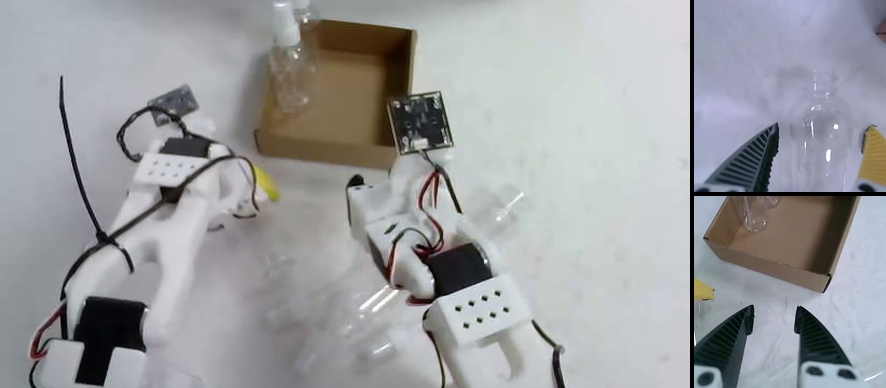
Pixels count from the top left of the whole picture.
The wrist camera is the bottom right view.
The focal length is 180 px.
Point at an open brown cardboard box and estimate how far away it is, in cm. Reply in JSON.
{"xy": [771, 268], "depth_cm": 22.2}
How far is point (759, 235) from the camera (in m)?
0.279
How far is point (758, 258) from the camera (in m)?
0.211
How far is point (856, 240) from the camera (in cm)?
25.5
